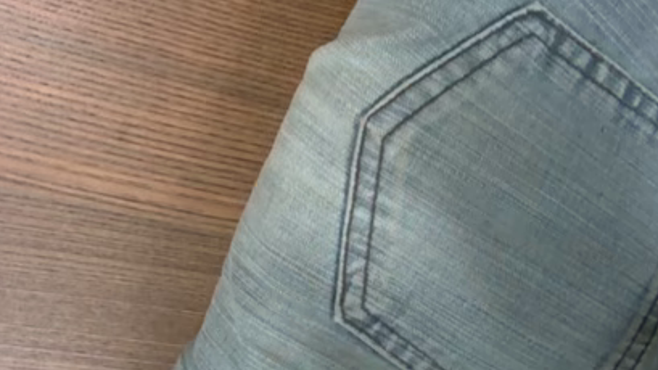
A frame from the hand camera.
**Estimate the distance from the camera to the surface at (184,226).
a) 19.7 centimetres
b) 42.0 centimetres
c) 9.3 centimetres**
a

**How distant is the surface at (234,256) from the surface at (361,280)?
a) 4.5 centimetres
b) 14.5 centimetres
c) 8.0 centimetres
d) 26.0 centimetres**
a

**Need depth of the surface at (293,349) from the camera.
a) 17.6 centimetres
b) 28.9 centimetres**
a

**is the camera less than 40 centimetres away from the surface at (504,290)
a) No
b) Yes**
b

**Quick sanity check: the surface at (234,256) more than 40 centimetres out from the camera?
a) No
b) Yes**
a

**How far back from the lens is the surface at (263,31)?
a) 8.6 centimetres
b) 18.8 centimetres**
b

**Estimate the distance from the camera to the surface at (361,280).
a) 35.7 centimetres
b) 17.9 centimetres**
b

